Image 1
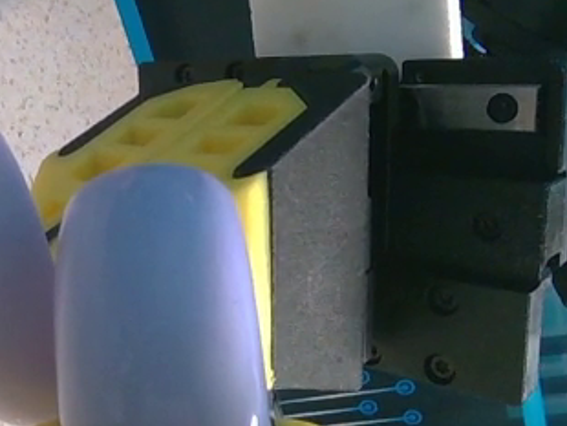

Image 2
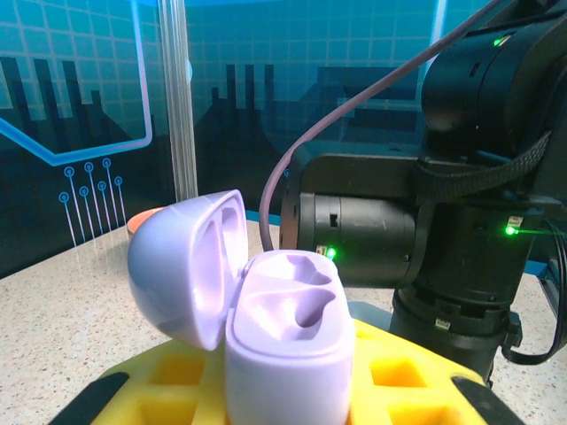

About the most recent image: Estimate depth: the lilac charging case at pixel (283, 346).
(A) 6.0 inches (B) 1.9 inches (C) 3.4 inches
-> B
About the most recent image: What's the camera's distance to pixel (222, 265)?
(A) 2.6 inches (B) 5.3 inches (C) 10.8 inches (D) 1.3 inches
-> A
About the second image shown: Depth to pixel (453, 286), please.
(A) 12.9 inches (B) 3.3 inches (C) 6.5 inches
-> C
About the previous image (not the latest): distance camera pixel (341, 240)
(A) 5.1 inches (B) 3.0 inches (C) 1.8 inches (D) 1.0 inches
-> A
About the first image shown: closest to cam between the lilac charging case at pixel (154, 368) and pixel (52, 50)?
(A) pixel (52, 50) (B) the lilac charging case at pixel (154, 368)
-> B
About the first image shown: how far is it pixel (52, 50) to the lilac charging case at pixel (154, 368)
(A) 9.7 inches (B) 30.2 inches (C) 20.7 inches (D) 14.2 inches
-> D
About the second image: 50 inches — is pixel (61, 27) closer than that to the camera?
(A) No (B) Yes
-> B
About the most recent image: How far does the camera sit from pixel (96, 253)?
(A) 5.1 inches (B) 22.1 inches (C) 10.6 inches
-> B
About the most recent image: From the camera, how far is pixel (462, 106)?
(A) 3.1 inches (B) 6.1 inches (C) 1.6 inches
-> B
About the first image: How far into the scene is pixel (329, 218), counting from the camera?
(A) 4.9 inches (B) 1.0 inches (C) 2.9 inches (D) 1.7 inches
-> A
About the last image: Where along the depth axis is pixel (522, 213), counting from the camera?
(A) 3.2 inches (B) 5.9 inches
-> B
